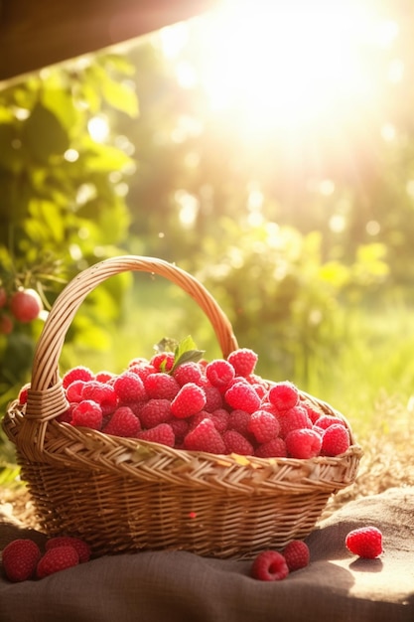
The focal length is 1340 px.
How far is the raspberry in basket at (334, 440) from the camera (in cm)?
82.8
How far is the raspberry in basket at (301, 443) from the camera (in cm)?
81.0
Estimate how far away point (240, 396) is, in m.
0.83
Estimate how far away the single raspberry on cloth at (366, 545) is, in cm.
81.7
